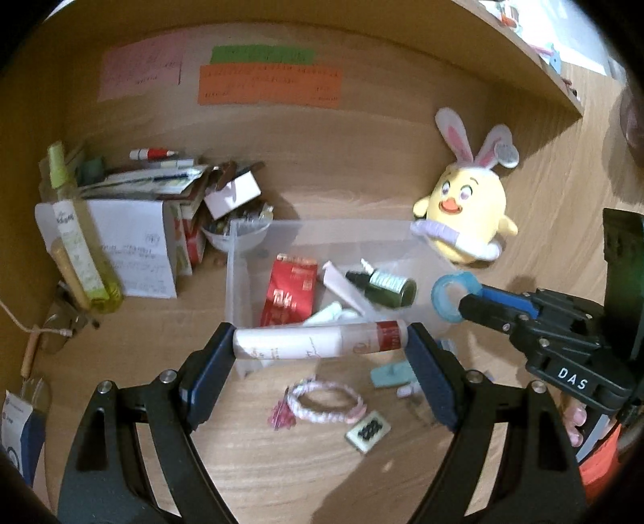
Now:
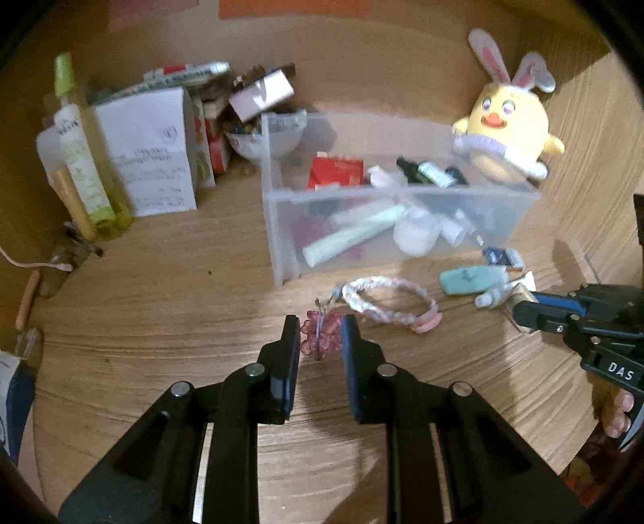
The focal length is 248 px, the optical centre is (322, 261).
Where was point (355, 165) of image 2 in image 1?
[310, 269]
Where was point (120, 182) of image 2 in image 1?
[111, 266]
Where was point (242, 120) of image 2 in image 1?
[215, 218]
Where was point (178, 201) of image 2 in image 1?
[161, 289]
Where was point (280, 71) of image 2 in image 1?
[249, 172]
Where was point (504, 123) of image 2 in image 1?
[460, 208]
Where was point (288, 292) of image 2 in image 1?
[249, 382]
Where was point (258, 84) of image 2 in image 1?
[229, 185]
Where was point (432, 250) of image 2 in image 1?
hidden
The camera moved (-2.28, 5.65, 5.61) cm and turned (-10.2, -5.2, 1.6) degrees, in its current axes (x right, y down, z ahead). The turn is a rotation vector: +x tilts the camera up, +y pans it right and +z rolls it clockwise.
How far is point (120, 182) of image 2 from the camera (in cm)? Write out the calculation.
Same point in image 1: (111, 266)
Lens distortion: too large to triangulate
Depth by eye: about 19.6 cm
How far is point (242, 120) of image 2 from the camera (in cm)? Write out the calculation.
Same point in image 1: (215, 218)
Lens distortion: too large to triangulate
Depth by eye: about 24.6 cm
